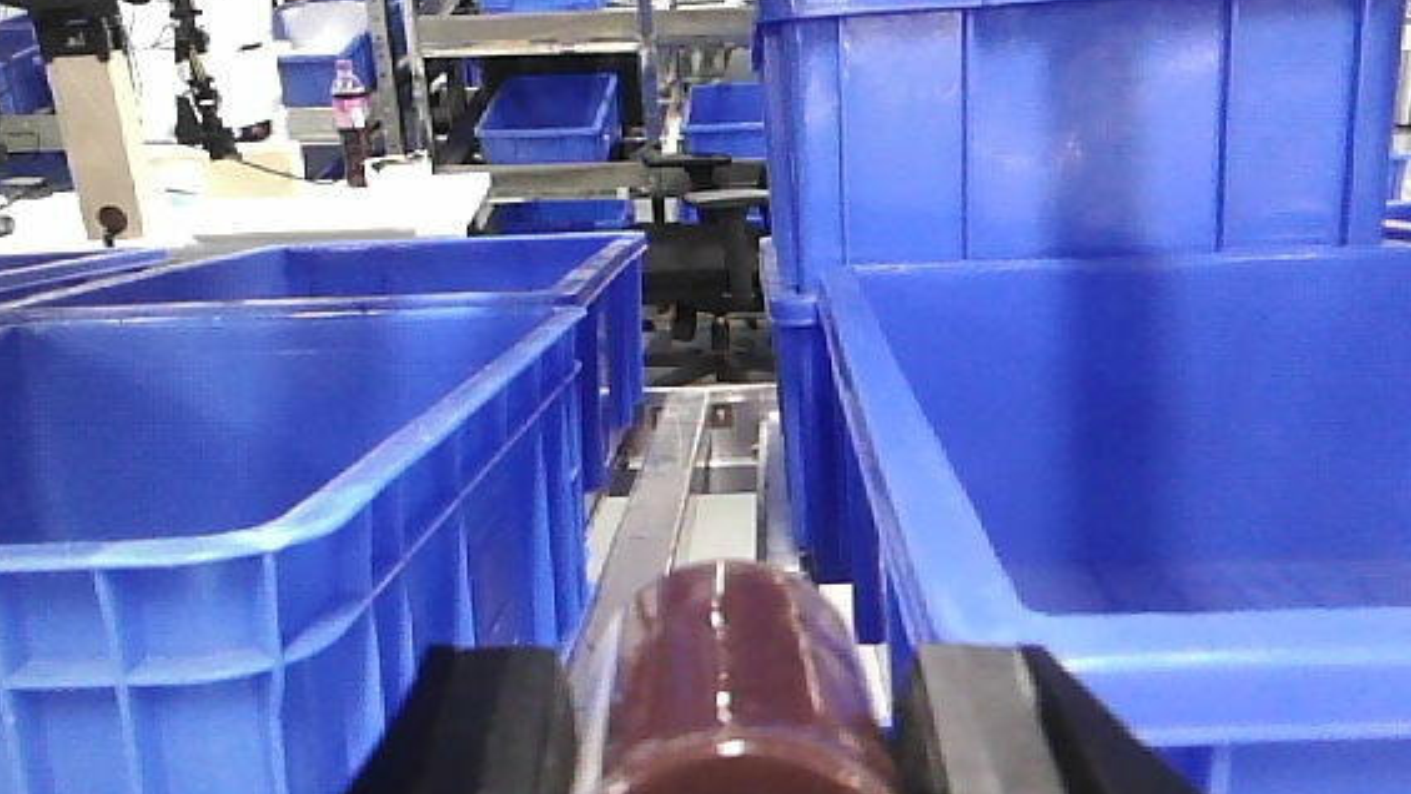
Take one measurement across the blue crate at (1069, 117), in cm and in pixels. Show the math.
Actual span ≈ 33.0 cm
Edges: (770, 144), (1395, 89)
Span in the image = √((1395 - 770)² + (144 - 89)²) = 627 px
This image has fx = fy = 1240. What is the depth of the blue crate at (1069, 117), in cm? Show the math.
Distance = focal length × actual span / span in the image = 1240 × 33.0 / 627 = 65.3 cm
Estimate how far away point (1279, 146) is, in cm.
66.0
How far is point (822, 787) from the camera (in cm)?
9.3
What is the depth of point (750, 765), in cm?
9.4
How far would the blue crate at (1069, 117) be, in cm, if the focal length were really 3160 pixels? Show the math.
Distance = focal length × actual span / span in the image = 3160 × 33.0 / 627 = 166.3 cm
